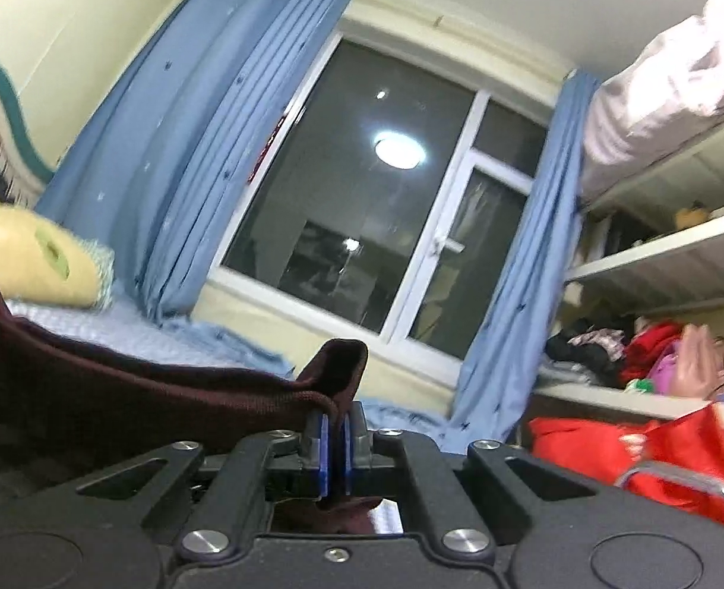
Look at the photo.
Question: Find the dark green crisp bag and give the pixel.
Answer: I don't see the dark green crisp bag anywhere in the frame.

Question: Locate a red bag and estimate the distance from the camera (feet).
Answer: <690, 446>, 1.7 feet

